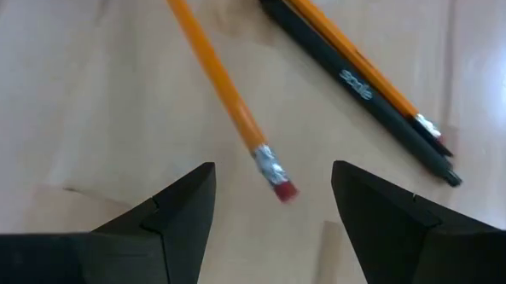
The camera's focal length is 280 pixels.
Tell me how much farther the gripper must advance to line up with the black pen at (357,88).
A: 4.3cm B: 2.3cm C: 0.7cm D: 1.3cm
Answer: A
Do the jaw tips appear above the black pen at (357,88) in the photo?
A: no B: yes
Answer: A
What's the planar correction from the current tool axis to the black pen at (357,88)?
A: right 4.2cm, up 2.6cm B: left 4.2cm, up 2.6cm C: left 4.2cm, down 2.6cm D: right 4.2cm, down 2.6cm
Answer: A
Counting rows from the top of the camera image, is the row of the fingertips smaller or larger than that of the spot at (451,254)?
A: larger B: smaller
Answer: B
